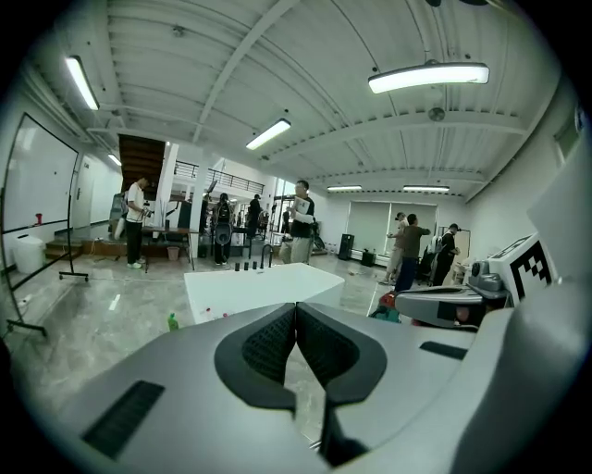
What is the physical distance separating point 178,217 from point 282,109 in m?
3.550

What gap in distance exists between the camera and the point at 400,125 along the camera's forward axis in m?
1.466

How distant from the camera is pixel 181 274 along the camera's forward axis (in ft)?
7.107

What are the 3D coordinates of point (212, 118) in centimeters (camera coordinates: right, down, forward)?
(-165.6, -231.6, 204.7)

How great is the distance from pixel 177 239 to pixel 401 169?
20.885 ft

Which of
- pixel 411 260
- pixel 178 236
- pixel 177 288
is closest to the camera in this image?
pixel 177 288

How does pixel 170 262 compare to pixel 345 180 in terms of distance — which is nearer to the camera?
pixel 170 262

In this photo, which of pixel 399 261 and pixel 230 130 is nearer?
pixel 230 130

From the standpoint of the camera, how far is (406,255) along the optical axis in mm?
2116

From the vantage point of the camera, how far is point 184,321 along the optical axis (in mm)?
1139

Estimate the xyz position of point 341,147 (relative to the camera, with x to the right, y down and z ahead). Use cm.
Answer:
(105.1, -201.4, 281.4)

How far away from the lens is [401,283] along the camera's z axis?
2155 millimetres

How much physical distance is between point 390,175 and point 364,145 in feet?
4.852

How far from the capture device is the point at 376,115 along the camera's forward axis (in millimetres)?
1624

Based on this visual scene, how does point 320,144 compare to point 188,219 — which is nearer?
point 320,144

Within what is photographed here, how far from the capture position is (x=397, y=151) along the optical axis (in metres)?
2.400

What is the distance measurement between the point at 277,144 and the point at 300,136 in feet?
2.244

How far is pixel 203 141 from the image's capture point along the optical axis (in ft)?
9.135

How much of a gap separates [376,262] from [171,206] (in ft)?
24.477

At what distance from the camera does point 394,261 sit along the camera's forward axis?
3298 millimetres

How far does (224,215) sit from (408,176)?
4.720m

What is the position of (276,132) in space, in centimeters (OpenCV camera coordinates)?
(-33.8, -176.3, 207.5)

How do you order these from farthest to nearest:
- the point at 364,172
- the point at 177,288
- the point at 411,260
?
1. the point at 364,172
2. the point at 411,260
3. the point at 177,288
